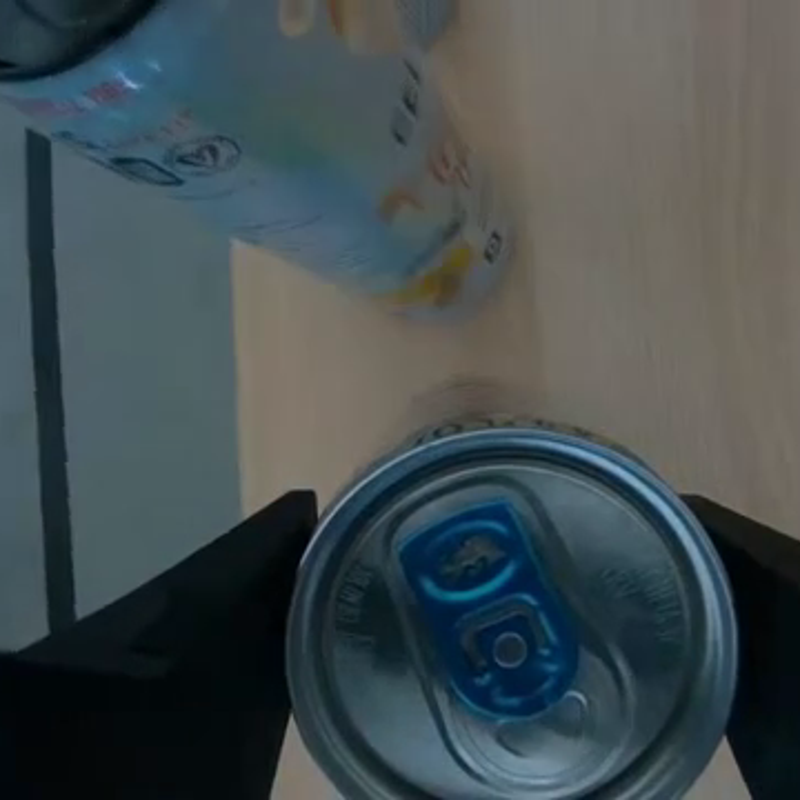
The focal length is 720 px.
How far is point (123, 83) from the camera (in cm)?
9.0
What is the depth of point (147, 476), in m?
1.429
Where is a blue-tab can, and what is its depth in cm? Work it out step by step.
Position in the image: (514, 636)
Edge pixels: (294, 607), (732, 607)
Span in the image = 732 − 294 = 438 px
True span ≈ 5.1 cm
Distance from the camera = focal length × true span / span in the image = 720 × 5.1 / 438 = 8.4 cm
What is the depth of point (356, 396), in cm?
23.7
